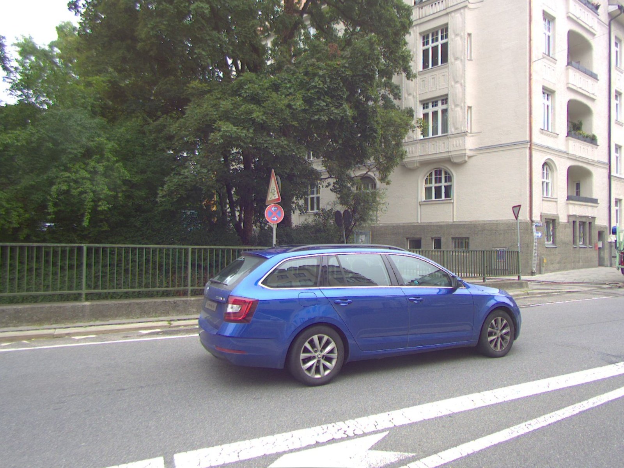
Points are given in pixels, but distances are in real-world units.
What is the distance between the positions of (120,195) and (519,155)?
19.0 m

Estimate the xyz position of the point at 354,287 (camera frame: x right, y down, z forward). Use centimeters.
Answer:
(47, 57, 429)

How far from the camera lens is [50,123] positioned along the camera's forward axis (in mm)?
10654

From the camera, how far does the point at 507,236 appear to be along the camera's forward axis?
67.1 ft

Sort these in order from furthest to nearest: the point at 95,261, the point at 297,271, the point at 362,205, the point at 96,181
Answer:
the point at 362,205 > the point at 95,261 > the point at 96,181 > the point at 297,271

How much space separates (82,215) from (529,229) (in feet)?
65.9

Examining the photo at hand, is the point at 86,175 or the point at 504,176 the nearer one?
the point at 86,175

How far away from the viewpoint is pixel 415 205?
2372cm

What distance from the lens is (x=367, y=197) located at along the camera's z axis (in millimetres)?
15309

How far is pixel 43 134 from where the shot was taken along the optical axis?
10.8 metres

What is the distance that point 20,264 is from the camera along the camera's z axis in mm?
11399

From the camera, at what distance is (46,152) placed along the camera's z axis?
1057 cm

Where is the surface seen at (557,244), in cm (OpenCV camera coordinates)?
(1387, 57, 2182)

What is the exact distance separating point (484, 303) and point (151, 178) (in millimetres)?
11604

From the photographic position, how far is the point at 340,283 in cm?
419

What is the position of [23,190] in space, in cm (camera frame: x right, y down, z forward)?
(-830, -120, 1098)

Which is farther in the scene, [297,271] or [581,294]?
[581,294]

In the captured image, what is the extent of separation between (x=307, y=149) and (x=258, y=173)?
4852 mm

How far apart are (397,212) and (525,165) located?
7.45 m

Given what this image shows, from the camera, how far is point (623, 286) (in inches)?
545

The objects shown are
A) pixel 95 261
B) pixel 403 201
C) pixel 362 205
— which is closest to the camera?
pixel 95 261

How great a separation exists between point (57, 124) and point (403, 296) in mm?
10590

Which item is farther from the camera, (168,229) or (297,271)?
(168,229)
